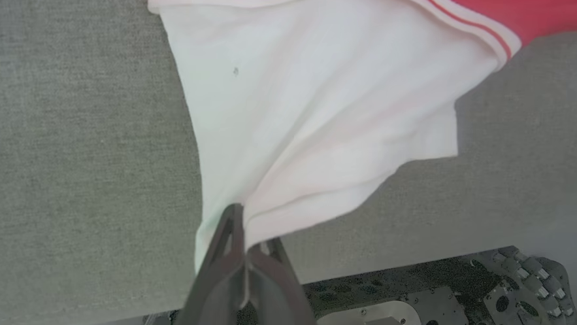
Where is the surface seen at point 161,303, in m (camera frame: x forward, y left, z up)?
(0.165, 0.068, -0.076)

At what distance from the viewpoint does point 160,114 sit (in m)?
0.15

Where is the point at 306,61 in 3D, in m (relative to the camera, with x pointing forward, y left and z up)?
(0.136, -0.007, 0.043)

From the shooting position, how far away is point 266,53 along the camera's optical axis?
13.2 centimetres

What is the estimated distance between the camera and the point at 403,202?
203 millimetres

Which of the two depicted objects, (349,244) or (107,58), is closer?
(107,58)

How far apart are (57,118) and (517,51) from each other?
0.816 feet

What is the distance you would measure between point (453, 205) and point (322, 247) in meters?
0.09

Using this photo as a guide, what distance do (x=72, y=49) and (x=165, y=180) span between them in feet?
0.26

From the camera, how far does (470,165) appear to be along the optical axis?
0.665 ft

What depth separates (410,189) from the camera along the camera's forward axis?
20.1 centimetres

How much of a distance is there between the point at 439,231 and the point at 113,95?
210 millimetres

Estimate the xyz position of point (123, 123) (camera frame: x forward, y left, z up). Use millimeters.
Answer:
(150, 82, 20)

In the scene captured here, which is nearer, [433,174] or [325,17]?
[325,17]

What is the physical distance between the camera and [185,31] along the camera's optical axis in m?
0.12

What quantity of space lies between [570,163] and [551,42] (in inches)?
3.10

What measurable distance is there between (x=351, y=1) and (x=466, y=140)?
0.11 m

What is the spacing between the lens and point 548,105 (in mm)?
200

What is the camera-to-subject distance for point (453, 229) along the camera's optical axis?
219 mm

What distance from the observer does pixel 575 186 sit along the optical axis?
227 millimetres

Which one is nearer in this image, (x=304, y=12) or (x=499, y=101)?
(x=304, y=12)
